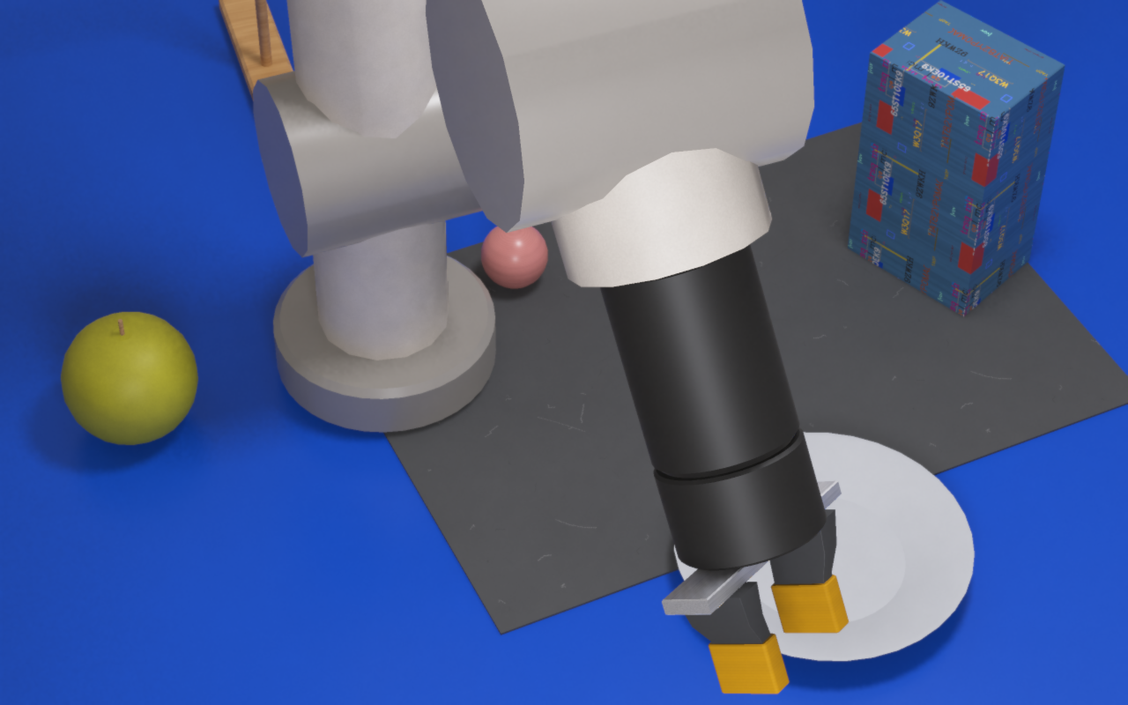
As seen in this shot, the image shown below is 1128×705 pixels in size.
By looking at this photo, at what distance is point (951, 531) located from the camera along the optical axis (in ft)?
4.51

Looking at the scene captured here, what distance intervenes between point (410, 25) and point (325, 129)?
0.240 ft

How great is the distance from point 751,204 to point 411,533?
0.56 meters

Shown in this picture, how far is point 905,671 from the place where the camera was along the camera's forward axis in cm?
133.0

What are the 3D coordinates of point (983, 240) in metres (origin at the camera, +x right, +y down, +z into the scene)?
(0.242, -0.065, 1.477)

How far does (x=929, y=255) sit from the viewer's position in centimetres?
150.5

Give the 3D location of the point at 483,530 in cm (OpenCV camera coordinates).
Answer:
(-4.4, 9.7, 139.5)

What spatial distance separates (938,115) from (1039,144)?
73 millimetres

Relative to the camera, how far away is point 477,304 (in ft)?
4.82

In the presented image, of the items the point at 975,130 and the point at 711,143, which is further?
the point at 975,130

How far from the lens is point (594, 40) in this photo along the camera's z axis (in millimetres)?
829

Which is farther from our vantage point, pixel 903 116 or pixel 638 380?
pixel 903 116

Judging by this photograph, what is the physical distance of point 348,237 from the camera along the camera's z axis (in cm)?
135.0

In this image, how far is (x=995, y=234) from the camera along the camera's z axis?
1.49m

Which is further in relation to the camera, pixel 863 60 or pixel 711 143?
pixel 863 60

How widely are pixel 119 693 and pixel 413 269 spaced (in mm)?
277

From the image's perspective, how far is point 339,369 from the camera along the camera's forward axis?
1.43 metres

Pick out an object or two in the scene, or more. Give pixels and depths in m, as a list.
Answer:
- ball [514, 256]: 1.501 m
